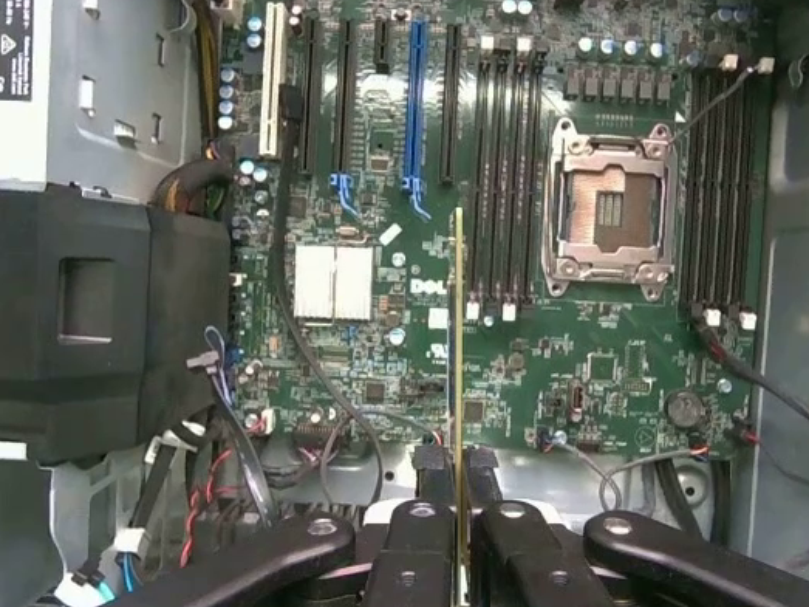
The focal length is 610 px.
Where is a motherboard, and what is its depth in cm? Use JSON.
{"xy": [503, 85], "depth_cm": 35.4}
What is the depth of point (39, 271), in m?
0.213
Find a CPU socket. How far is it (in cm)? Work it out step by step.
Pixel: (610, 186)
Edges: (606, 280), (613, 136)
Apparent size = √((613 - 606)² + (280 - 136)²) = 144 px
Actual size ≈ 8.4 cm
Depth = focal length · actual size / apparent size = 610 · 8.4 / 144 = 35.6 cm
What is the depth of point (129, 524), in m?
0.294
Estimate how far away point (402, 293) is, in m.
0.361
